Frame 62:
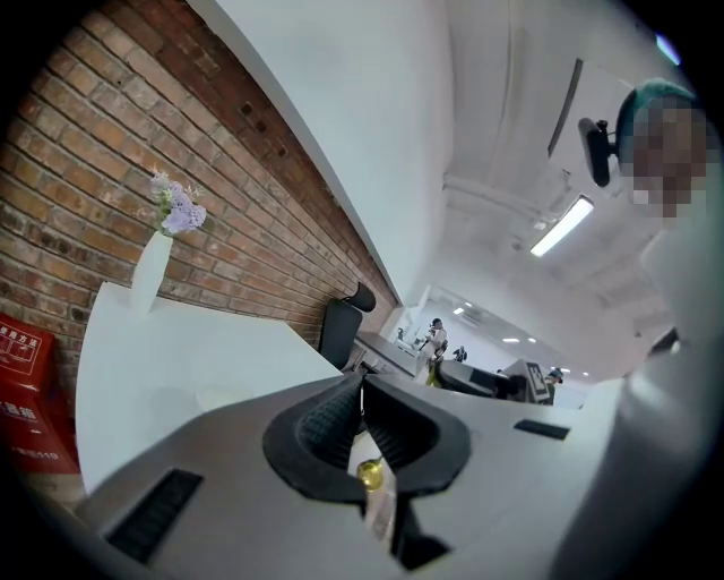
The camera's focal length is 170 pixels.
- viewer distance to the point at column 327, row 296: 1.19 metres
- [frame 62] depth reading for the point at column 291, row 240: 0.73 metres
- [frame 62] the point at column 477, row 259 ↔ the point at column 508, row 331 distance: 2.60 metres
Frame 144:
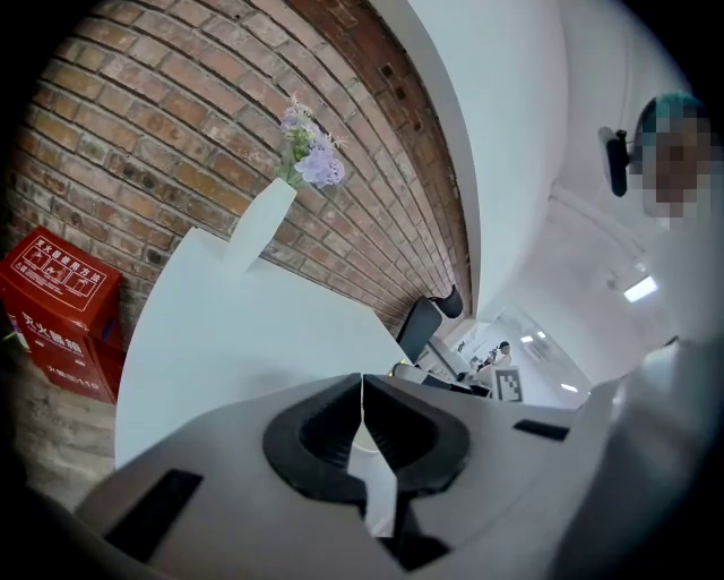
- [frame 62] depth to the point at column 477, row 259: 3.15 metres
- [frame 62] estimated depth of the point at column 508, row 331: 3.91 metres
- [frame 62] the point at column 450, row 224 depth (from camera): 3.00 metres
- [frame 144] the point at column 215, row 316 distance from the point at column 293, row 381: 0.16 metres
